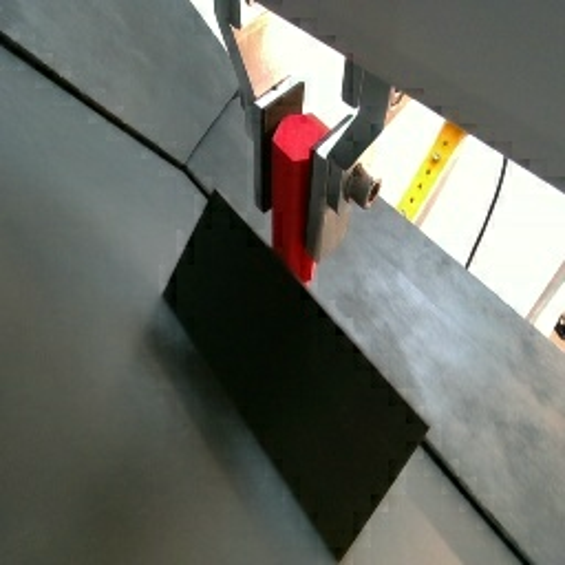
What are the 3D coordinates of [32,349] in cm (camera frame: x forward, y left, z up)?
(9.3, 6.7, -1.3)

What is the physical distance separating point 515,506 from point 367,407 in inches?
10.68

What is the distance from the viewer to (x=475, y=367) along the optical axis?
0.363 meters

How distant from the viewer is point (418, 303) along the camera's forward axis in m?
0.402

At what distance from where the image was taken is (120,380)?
10.9 centimetres

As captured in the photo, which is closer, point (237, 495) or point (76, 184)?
point (237, 495)

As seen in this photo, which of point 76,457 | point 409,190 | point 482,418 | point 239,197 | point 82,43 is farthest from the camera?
point 409,190

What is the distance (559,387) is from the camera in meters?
0.359

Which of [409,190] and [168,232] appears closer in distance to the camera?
[168,232]

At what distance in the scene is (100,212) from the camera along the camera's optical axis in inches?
7.60

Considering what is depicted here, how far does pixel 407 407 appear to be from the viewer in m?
0.116

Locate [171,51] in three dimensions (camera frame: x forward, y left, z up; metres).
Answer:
(0.475, 0.145, 0.242)

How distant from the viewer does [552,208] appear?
46.9 centimetres

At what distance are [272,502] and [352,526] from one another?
0.028m

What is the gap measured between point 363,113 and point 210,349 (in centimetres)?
9.8

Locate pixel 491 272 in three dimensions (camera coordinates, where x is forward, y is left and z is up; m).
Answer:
(0.491, -0.309, 0.013)

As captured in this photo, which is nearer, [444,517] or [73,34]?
[444,517]

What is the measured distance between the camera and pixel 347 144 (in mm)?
108

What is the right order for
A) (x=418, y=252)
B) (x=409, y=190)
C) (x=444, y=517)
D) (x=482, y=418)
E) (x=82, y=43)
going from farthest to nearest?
(x=409, y=190), (x=418, y=252), (x=82, y=43), (x=482, y=418), (x=444, y=517)

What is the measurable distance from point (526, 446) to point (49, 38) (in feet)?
1.776

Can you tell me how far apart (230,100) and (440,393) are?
479mm

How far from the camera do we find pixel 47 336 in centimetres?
10.1

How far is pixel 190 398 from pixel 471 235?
0.509 meters
